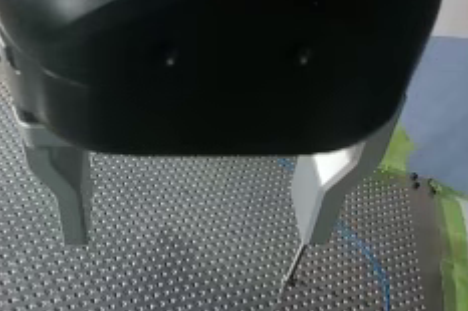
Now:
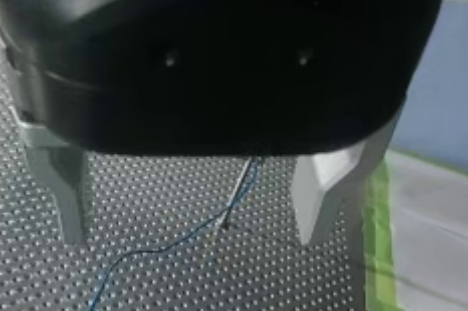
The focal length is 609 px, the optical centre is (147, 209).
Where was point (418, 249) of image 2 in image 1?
out of view
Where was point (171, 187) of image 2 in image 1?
[233, 241]
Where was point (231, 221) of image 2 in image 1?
[298, 277]
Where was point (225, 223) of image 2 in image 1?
[292, 280]
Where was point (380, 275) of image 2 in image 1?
out of view
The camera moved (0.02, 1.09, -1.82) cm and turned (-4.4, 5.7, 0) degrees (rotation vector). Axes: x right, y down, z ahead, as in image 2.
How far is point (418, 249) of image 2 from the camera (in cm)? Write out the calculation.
In image 1: out of view, so can't triangulate
Depth by eye ≈ 88.4 cm
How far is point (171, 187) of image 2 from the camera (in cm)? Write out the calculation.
In image 1: (233, 241)
Lens distortion: small
Without the rotation = (233, 241) rotated by (4.4, -5.7, 0) degrees = (172, 194)
Parallax in y = 194 − 187 = 7 px, too small to triangulate
Depth by eye ≈ 83.9 cm
